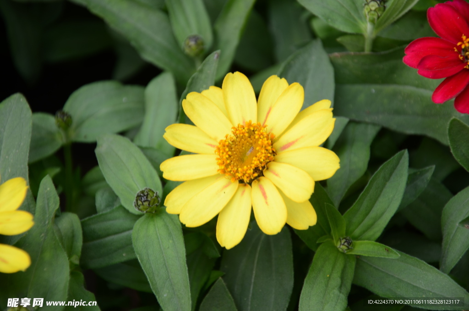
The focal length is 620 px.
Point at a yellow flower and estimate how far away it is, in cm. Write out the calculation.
Pixel: (249, 157)
Edge pixels: (167, 209), (329, 108)
Size in the image = sqrt((329 - 167)^2 + (209 - 108)^2) = 191 px
Actual size ≈ 5.8 cm
Depth = focal length * actual size / size in the image = 620 * 5.8 / 191 = 18.8 cm
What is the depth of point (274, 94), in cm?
19.7
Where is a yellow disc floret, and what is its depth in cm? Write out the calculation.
Pixel: (245, 152)
Edge pixels: (226, 175), (266, 125)
Size in the image = sqrt((266 - 226)^2 + (175 - 125)^2) = 64 px
Actual size ≈ 2.0 cm
Depth = focal length * actual size / size in the image = 620 * 2.0 / 64 = 19.4 cm
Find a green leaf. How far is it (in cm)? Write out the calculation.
Pixel: (378, 200)
Edge pixels: (354, 239), (406, 151)
Size in the image = sqrt((406 - 354)^2 + (239 - 151)^2) = 102 px
Actual size ≈ 3.2 cm
Depth = focal length * actual size / size in the image = 620 * 3.2 / 102 = 19.5 cm
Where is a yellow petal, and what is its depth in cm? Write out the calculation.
Pixel: (234, 218)
Edge pixels: (225, 247), (247, 185)
Size in the image = sqrt((247 - 225)^2 + (247 - 185)^2) = 66 px
Actual size ≈ 1.9 cm
Depth = focal length * actual size / size in the image = 620 * 1.9 / 66 = 17.8 cm
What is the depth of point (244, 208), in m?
0.184
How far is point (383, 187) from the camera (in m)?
0.196
